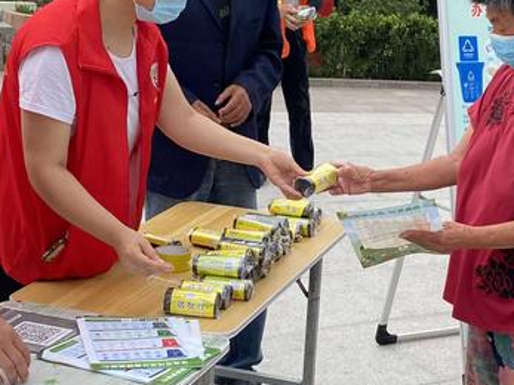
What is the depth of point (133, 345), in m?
1.969
